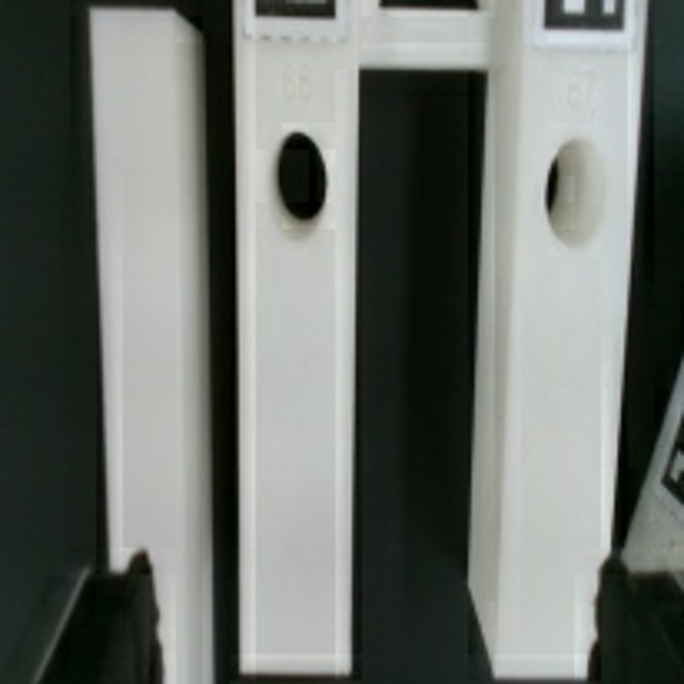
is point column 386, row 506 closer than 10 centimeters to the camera No
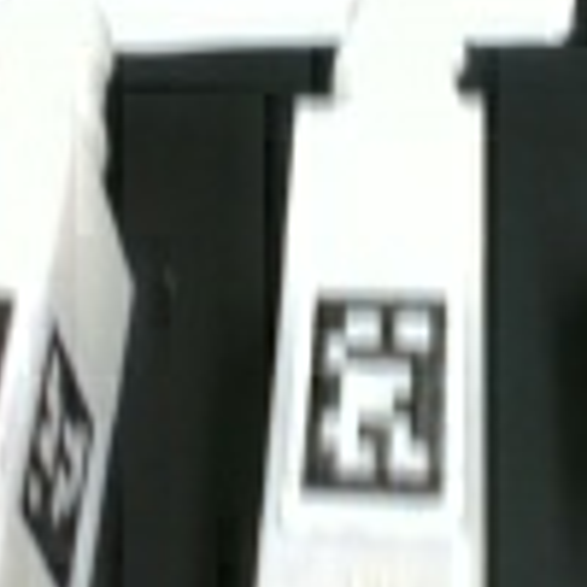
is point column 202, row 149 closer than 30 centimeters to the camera Yes
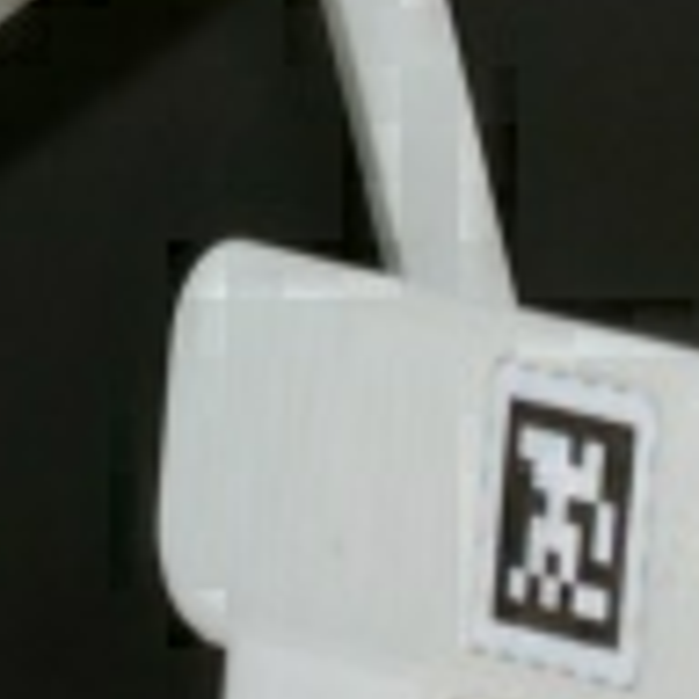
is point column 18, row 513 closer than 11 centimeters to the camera No
